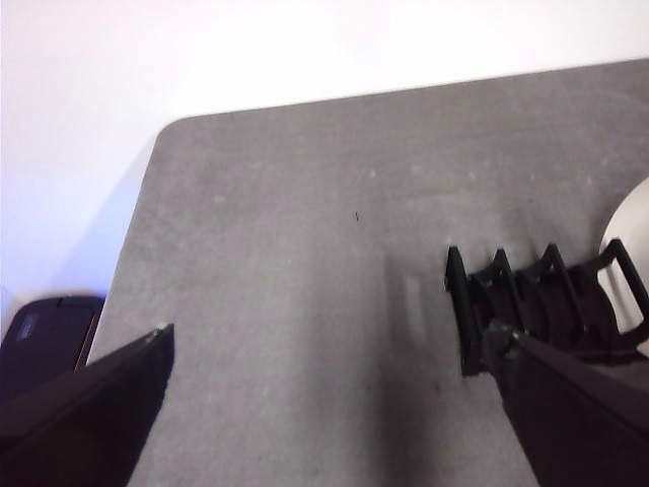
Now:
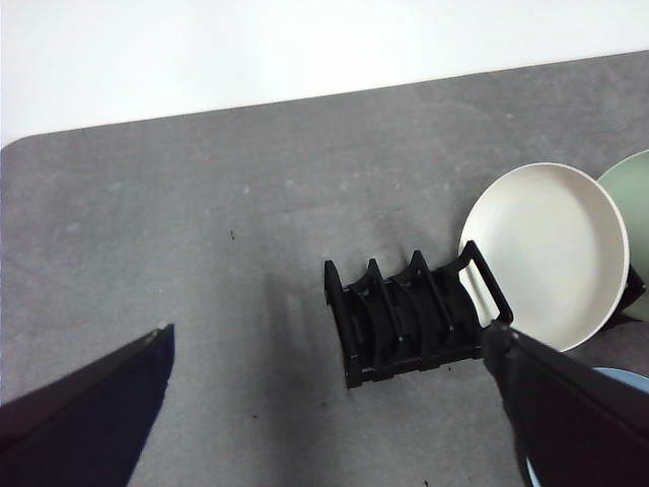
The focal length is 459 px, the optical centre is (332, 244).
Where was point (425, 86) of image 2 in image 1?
[572, 73]
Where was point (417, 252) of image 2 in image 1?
[551, 245]
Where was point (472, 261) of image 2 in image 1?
[615, 261]
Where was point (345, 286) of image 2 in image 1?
[468, 275]
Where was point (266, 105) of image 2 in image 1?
[398, 91]
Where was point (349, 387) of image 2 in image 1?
[465, 374]
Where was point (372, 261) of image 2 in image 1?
[500, 251]
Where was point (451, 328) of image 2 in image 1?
[585, 328]
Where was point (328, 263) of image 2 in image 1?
[452, 249]
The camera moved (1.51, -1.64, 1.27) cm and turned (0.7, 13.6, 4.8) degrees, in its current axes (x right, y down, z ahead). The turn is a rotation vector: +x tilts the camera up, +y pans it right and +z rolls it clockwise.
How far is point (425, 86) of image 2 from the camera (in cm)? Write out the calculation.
Match in image 1: (572, 73)
Lens distortion: small
With the camera's turn undone = (572, 73) rotated by (-0.7, -13.6, -4.8) degrees = (433, 80)
Disparity in x = 433 - 425 = 8 px, too small to triangulate
Depth ≈ 85.9 cm
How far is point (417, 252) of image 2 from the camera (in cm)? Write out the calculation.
Match in image 1: (551, 245)
Lens distortion: small
With the camera's turn undone = (551, 245) rotated by (-0.7, -13.6, -4.8) degrees = (428, 238)
Disparity in y = 238 - 252 = -14 px
Pixels from centre = 238 - 244 = -6 px
Depth = (focal length · move down - pixels from centre · move ahead) / disparity = (459 · (-1.64) - (-6) · 1.27) / (-14) = (-752.76 - (-7.62)) / (-14) = -745.14 / (-14) = 53.2 cm
